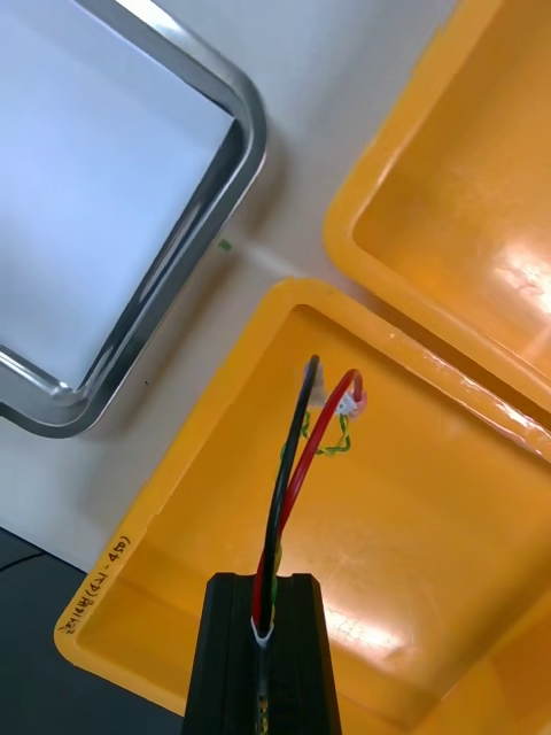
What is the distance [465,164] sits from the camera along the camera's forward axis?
0.913ft

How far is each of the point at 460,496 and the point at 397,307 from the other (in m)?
0.182

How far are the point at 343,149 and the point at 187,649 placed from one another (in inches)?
15.02

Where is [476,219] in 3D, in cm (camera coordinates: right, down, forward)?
(13.4, -9.4, 28.6)

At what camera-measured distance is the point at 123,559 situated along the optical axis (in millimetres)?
286

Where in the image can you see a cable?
(301, 461)

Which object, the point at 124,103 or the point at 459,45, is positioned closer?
the point at 459,45

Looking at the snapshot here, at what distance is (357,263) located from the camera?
23.3cm

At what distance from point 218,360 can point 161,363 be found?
0.041 meters

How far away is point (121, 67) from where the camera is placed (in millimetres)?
265

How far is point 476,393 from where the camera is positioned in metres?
0.251

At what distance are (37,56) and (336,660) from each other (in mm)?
492

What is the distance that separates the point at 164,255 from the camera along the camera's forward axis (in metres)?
0.293

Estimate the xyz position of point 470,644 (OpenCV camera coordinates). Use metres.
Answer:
(0.173, 0.235, 0.378)

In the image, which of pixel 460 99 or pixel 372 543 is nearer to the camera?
pixel 460 99

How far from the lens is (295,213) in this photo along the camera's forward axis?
0.290 meters

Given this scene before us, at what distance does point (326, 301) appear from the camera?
23.8cm

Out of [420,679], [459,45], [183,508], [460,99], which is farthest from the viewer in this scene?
[420,679]
